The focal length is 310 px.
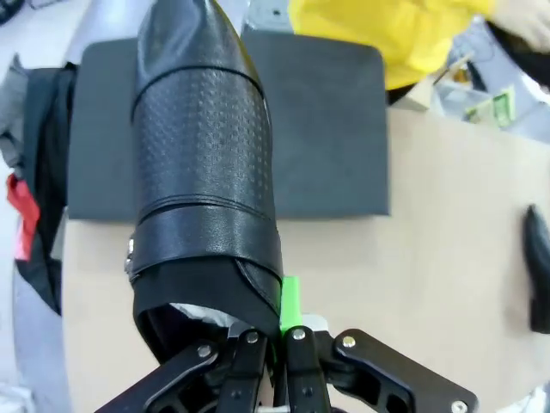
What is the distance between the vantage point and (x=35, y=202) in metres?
0.694

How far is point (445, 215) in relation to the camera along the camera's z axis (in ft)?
1.611

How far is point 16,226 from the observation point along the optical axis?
116.8 centimetres

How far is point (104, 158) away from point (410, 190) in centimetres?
46.7

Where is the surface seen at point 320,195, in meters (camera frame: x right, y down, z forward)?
(0.056, -0.020, 0.397)

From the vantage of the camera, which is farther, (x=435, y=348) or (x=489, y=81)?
(x=489, y=81)

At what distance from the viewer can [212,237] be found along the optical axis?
109 millimetres

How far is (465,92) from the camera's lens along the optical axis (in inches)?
58.71

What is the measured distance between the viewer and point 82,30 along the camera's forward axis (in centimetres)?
151.8

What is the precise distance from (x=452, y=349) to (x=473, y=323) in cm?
6.5

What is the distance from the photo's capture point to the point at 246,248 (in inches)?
4.47

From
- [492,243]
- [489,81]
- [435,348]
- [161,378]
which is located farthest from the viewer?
[489,81]

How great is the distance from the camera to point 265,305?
0.111m

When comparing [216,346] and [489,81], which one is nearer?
[216,346]

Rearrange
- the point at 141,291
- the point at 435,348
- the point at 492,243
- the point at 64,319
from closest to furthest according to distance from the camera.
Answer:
the point at 141,291 < the point at 64,319 < the point at 435,348 < the point at 492,243

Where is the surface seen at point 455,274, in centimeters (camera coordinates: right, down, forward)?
(30.9, 10.8, 46.8)

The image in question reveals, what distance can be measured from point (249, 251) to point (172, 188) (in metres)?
0.038

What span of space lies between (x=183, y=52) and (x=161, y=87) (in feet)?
0.066

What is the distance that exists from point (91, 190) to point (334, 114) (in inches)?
13.19

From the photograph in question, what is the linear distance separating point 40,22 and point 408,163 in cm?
256.1

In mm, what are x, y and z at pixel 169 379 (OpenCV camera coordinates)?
(-33, 52, 83)

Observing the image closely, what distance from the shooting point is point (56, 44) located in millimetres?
1474

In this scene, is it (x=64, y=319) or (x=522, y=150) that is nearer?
(x=64, y=319)
